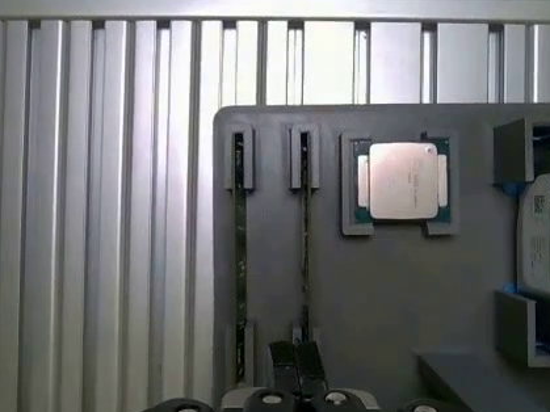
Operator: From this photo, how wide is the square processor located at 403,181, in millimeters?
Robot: 38
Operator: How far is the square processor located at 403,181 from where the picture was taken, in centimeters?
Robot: 28.3
